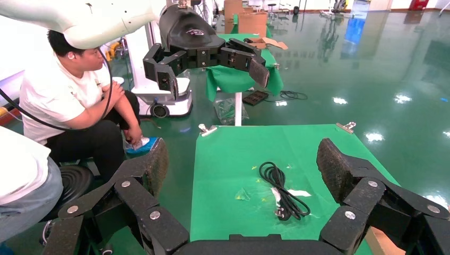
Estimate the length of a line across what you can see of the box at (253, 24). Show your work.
Real span ≈ 31.0 cm
Endpoints: (239, 24), (266, 24)
Span in pixels = 266 - 239 = 27 px
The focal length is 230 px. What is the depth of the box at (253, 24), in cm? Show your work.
Depth = focal length · real span / span in pixels = 230 · 31.0 / 27 = 264.1 cm
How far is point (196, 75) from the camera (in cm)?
343.7
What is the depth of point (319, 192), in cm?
64.0
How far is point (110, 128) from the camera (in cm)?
126.9
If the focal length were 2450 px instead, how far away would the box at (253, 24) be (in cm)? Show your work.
Depth = focal length · real span / span in pixels = 2450 · 31.0 / 27 = 2813.0 cm
